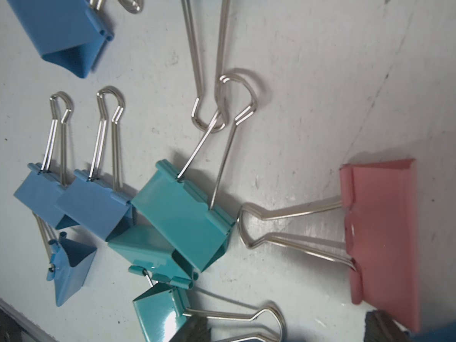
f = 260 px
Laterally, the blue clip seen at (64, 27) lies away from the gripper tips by 10.3 centimetres left.
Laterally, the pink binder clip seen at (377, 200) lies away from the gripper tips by 3.2 centimetres right.
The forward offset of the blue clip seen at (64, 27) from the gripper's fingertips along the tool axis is 7.8 centimetres.
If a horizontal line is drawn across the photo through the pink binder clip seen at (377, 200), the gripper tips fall below it.
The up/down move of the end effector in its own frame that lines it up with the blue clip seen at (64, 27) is 9.2 centimetres up.
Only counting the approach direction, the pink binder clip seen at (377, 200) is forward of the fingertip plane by 1.1 centimetres.
